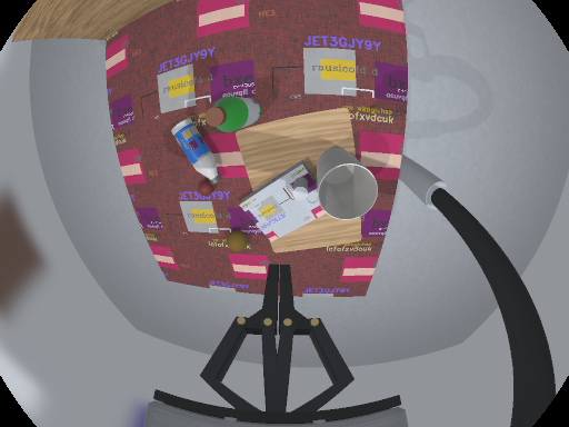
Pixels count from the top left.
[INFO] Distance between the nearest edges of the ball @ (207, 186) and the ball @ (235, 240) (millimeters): 126
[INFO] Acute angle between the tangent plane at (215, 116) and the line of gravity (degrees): 89
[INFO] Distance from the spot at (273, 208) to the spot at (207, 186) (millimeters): 184
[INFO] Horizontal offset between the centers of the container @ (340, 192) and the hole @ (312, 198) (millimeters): 90
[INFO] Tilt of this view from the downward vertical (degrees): 31
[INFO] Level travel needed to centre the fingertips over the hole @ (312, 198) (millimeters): 110
